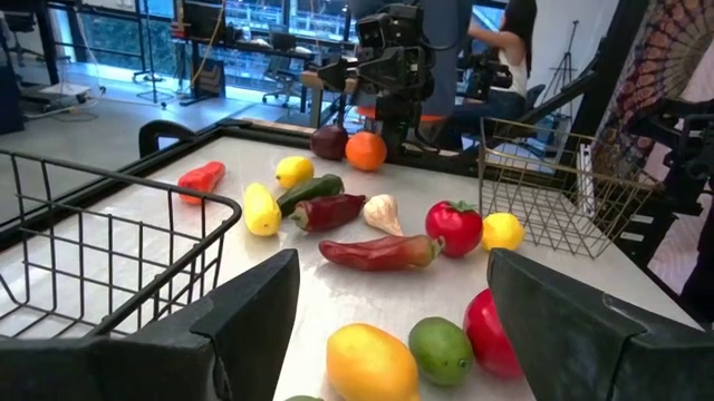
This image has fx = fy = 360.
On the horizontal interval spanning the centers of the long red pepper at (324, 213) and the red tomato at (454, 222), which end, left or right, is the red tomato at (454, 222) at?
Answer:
Right
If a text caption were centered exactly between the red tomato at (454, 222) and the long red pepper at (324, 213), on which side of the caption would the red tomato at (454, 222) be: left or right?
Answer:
Right
